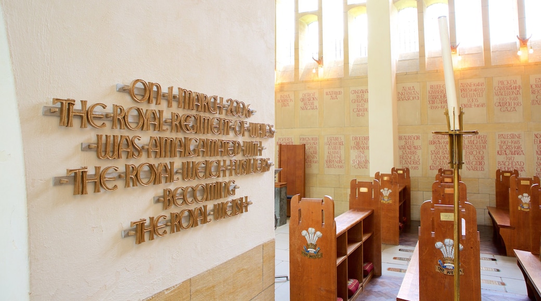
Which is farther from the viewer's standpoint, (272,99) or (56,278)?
(272,99)

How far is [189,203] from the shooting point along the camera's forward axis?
2023 mm

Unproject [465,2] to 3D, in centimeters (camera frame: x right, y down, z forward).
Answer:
(531, -404, 923)

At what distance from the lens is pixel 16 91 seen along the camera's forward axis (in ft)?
4.09

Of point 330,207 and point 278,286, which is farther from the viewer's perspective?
point 278,286

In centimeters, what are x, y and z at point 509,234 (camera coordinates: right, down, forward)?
(385, 136, 546)

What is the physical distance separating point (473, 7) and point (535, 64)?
7.50ft

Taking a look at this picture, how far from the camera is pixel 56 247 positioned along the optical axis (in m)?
1.37

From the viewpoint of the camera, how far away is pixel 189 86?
6.77 feet

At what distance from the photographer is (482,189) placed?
834 centimetres

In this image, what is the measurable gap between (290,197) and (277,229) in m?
1.83

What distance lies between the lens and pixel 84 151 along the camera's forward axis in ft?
4.86

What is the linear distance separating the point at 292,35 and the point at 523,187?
8.29m

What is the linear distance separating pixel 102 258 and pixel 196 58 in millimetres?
1255

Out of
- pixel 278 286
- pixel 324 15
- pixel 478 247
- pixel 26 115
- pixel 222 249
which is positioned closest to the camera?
pixel 26 115

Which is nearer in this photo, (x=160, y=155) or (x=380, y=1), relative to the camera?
(x=160, y=155)

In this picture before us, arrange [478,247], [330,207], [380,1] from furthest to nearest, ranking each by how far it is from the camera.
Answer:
[380,1] > [330,207] > [478,247]

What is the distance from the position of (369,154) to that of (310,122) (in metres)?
2.00

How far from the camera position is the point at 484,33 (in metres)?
8.56

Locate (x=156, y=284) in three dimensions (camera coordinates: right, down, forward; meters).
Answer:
(-0.62, 0.72, 1.82)

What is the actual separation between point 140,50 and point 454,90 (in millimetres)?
1502

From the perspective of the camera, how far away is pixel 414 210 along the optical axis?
898 centimetres

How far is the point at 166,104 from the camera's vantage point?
74.9 inches
